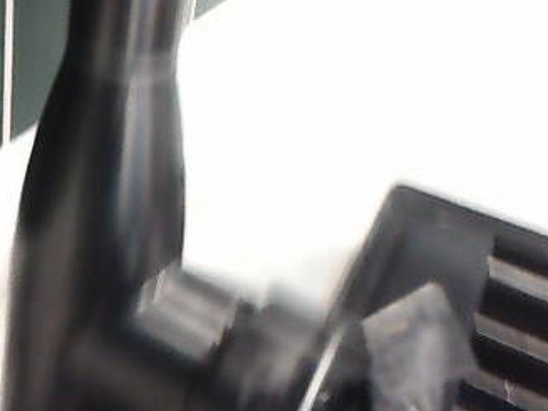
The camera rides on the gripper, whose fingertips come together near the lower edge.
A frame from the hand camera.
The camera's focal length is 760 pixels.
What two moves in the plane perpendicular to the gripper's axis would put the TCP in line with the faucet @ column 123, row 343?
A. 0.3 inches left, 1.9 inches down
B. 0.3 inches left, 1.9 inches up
A. 0.3 inches left, 1.9 inches down
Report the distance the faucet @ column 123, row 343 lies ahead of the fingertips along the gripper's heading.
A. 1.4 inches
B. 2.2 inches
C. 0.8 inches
B. 2.2 inches
